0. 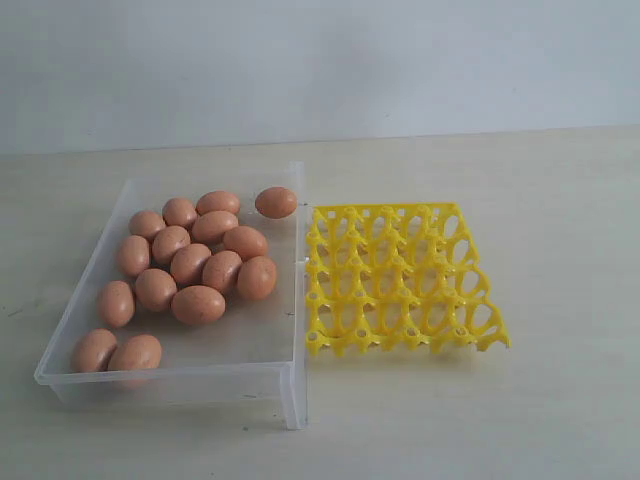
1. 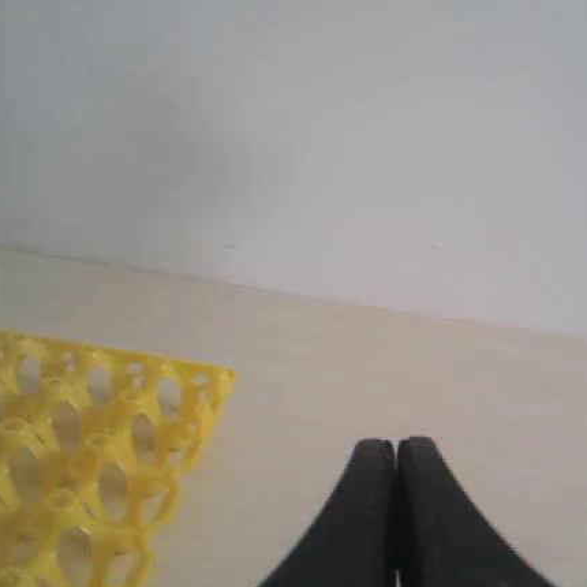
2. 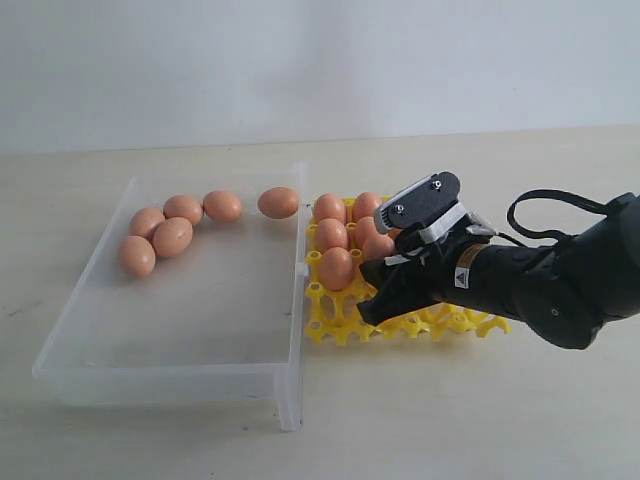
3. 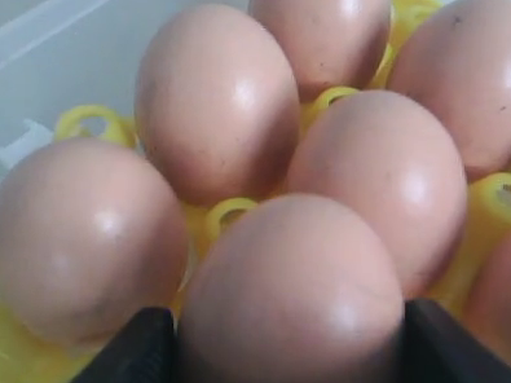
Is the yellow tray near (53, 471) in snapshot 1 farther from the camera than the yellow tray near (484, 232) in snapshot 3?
yep
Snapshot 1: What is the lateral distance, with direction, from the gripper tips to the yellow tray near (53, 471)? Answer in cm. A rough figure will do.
left by 18 centimeters
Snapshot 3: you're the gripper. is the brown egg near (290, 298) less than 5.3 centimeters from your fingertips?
yep
